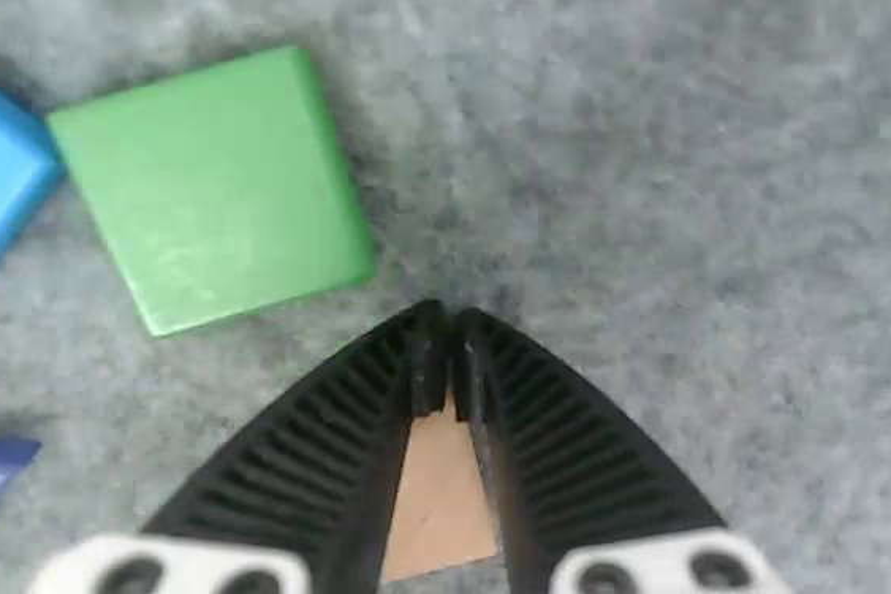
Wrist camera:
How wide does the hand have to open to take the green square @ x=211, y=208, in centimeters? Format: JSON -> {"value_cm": 3.7}
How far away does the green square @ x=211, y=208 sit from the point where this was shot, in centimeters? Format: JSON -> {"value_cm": 10.5}
